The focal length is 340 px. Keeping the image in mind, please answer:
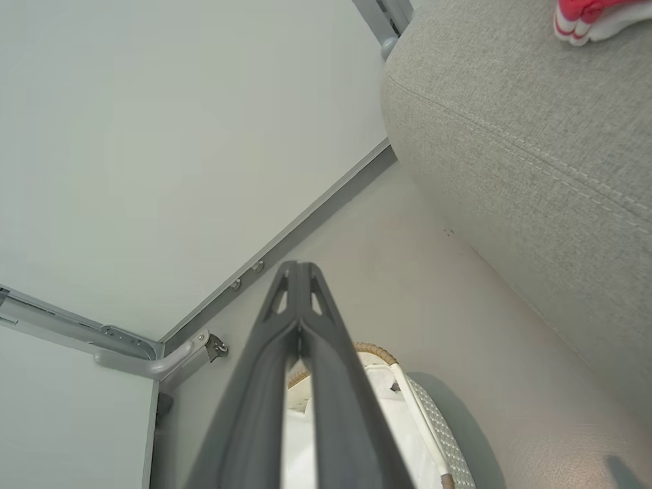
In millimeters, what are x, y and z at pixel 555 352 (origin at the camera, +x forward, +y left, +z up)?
(434, -280, -132)

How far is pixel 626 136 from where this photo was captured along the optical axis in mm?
173

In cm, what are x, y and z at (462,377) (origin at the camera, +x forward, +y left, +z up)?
(48.4, -18.8, -18.4)

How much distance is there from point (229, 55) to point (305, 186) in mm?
309

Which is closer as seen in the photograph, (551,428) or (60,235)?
(551,428)

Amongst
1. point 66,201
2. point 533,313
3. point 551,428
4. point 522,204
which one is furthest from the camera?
point 66,201

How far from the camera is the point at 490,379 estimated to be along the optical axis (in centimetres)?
46.2

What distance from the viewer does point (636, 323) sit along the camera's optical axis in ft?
0.591

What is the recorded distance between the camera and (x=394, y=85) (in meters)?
0.367

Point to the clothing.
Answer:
(601,13)

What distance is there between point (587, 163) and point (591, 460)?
351 mm

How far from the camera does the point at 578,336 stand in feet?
0.812

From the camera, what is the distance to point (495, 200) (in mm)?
255

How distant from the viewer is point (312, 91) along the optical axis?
2.101 ft

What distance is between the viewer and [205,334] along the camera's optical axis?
0.814 metres

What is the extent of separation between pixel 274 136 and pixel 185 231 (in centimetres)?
30.0

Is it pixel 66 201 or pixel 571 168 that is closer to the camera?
pixel 571 168

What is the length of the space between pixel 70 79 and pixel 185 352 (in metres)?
0.643
